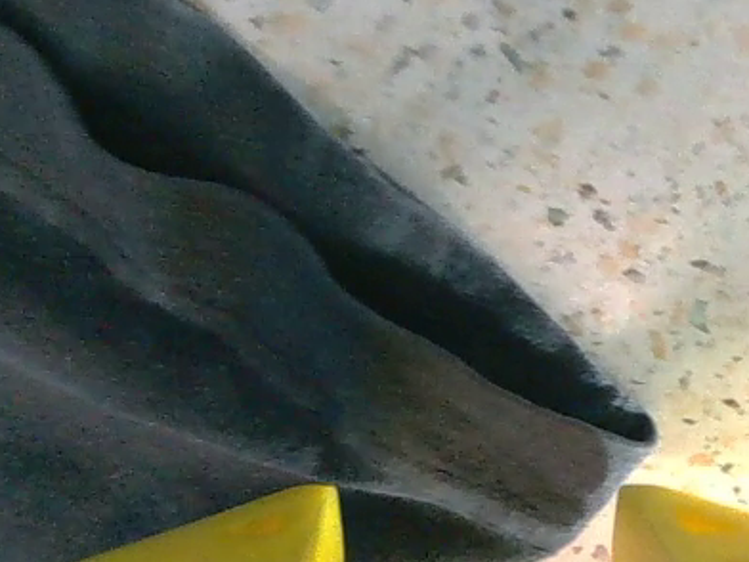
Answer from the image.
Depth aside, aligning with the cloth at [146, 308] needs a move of 1.7 inches to the left and 0.8 inches up.
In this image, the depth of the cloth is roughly 3.9 inches.
